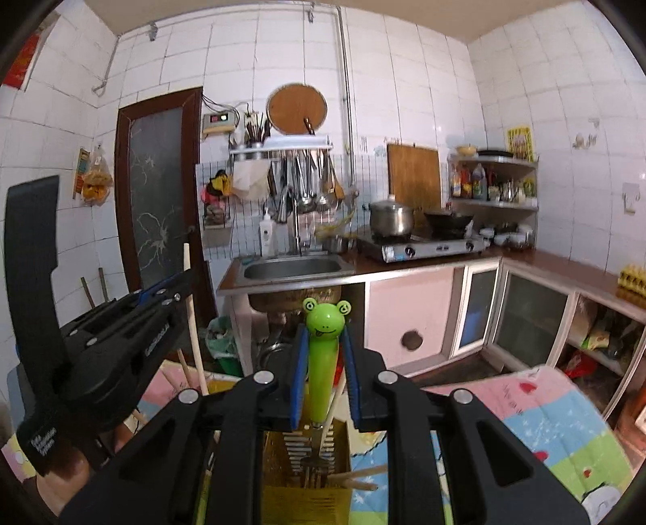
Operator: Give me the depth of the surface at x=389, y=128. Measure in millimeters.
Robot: Roughly 1466 mm.
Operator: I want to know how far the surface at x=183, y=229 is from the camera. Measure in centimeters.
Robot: Roughly 135.7 cm.
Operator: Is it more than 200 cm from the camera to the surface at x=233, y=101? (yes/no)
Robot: No.
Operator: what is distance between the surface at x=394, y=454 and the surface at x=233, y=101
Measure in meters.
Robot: Roughly 1.668 m.
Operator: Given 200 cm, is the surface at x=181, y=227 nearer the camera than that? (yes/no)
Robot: Yes.
